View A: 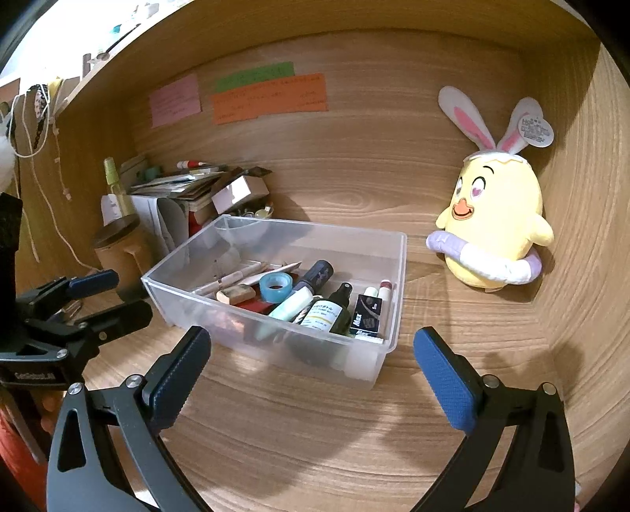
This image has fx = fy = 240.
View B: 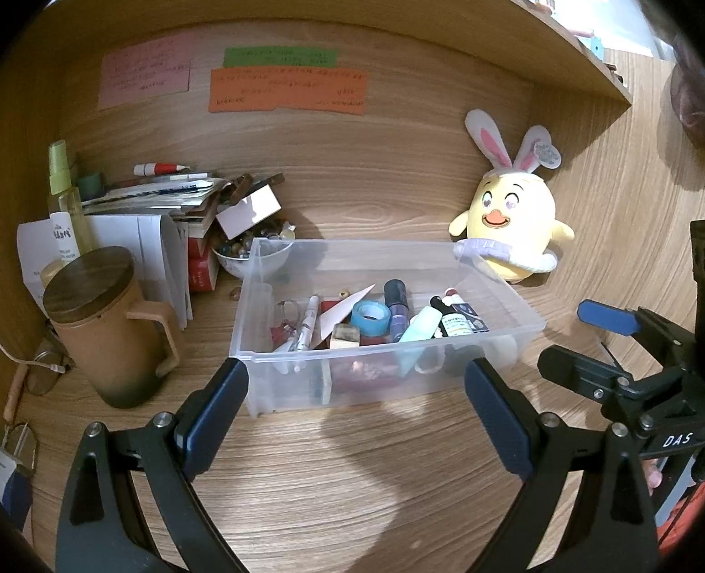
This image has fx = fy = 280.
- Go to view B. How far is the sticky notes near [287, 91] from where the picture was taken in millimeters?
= 293
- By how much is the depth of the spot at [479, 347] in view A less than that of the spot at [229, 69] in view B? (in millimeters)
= 48
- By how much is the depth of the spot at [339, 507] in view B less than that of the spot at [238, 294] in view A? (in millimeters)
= 110
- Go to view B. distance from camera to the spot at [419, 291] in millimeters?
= 365
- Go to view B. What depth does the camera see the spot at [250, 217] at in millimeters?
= 303
